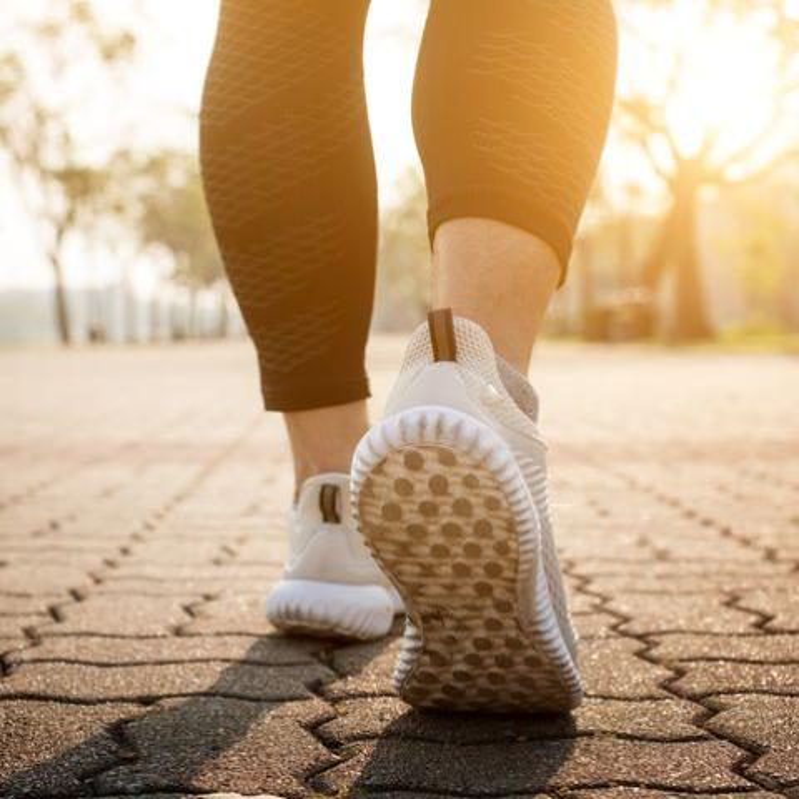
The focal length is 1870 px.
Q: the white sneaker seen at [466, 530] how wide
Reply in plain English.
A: The white sneaker seen at [466, 530] measures 9.2 centimetres across.
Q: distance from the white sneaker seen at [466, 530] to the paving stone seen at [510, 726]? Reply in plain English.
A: The paving stone seen at [510, 726] lies at a distance from the white sneaker seen at [466, 530] of about 13.1 centimetres.
